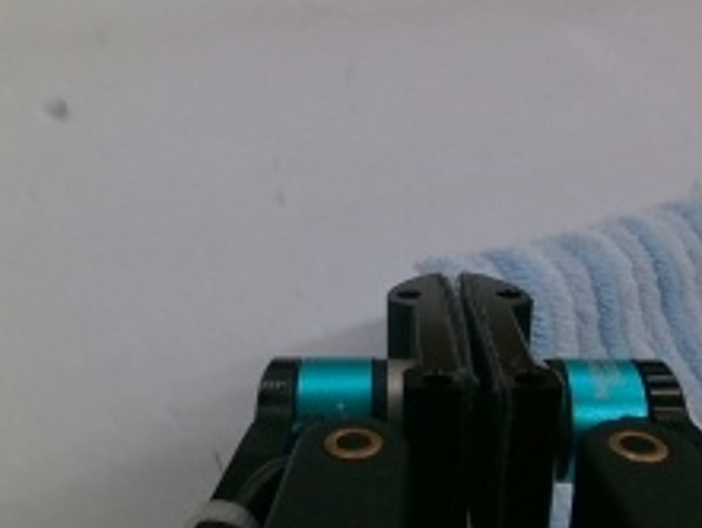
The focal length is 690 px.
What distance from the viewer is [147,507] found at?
0.382 feet

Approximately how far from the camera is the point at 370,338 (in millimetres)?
149

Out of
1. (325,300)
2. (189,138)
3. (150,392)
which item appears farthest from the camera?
(189,138)

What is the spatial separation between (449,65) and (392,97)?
3.2 cm

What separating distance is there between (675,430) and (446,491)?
2.6 centimetres

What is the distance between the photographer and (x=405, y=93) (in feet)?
0.703

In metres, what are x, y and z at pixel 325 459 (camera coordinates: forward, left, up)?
(0.068, 0.002, -0.019)

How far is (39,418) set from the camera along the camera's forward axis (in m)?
0.123

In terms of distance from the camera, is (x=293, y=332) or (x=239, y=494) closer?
(x=239, y=494)

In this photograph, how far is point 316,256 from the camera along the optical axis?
0.533ft

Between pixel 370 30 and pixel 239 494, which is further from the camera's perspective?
pixel 370 30

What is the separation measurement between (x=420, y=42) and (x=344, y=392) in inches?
7.10

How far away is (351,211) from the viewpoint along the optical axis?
174 millimetres

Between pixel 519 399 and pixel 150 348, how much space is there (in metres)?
0.085

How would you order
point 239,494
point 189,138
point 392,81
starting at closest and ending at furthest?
point 239,494 < point 189,138 < point 392,81

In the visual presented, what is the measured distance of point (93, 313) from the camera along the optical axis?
0.140 meters

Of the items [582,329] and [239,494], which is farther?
[582,329]

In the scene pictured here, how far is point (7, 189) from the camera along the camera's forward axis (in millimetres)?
156

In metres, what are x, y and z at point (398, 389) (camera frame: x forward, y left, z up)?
(0.081, -0.006, -0.015)

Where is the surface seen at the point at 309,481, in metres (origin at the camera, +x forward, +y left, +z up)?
(0.064, 0.004, -0.020)

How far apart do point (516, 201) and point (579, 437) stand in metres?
0.125

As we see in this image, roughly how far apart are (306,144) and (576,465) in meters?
0.134

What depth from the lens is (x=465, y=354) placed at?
0.086 meters
